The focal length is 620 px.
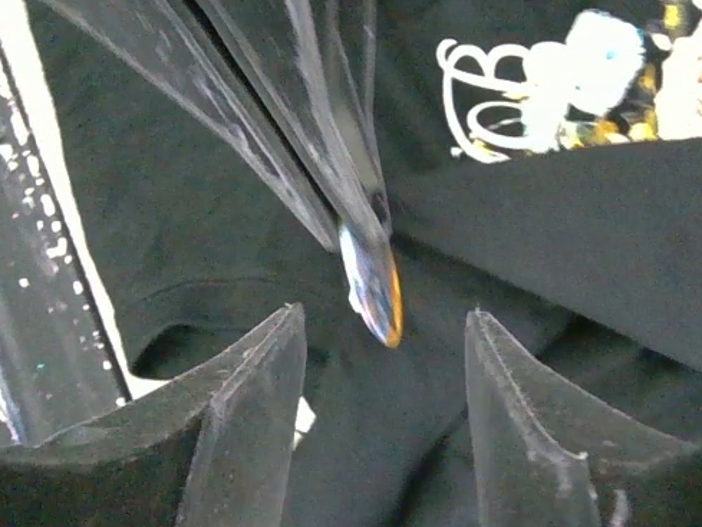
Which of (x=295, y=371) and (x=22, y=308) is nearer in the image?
(x=295, y=371)

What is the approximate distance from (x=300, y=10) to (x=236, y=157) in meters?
0.197

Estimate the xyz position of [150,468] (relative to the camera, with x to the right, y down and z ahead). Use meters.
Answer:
(-0.019, 0.020, 0.063)

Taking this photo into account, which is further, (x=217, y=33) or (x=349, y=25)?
(x=349, y=25)

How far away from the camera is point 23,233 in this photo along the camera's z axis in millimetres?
323

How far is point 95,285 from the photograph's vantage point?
318 millimetres

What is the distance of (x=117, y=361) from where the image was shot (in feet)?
1.052

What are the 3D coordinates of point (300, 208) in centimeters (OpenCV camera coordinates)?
(-1.0, -1.2, 13.4)

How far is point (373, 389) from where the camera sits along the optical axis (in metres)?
0.277

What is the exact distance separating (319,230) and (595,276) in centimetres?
14.6

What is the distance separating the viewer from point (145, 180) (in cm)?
30.1

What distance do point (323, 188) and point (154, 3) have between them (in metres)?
0.048

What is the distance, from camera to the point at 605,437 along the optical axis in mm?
70

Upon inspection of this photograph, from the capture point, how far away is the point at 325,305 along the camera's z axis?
28.4cm

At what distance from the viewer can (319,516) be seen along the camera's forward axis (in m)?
0.286

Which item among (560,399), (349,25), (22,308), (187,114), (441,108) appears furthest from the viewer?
(22,308)

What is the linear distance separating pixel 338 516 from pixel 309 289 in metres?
0.103

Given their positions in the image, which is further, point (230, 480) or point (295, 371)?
point (295, 371)

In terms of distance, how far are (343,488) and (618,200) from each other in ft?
0.563

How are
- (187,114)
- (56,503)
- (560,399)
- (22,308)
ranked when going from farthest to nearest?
(22,308)
(187,114)
(560,399)
(56,503)

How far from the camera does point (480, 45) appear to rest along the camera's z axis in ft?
0.856

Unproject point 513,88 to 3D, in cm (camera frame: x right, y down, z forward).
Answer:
(6.9, -7.5, 25.9)

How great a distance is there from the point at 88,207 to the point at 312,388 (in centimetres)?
13.9
